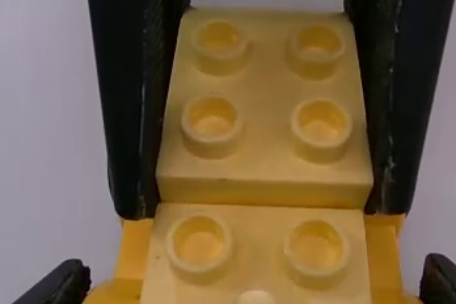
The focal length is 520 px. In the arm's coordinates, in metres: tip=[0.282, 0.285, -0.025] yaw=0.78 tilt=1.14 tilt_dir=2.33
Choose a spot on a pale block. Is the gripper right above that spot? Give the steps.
Pale block: pixel (265, 102)
Where the gripper would land: (255, 288)
Error right in the image ≈ 0.000 m
Error up in the image ≈ 0.018 m
Image right, in the arm's axes = (cos(yaw), sin(yaw)) = (cos(0.78), sin(0.78)) = (0.711, 0.703)
Image up, in the arm's axes = (-sin(yaw), cos(yaw)) = (-0.703, 0.711)
Move = error right × image right + error up × image up = 0.000 × (0.711, 0.703) + 0.018 × (-0.703, 0.711) = (-0.013, 0.013) m
Goal = tip + move = (0.282, 0.285) + (-0.013, 0.013) = (0.269, 0.298) m
Length of the move = √((-0.013)² + 0.013²) = 0.018 m
Lined up (within 0.02 m)? 0.018 < 0.02, so yes
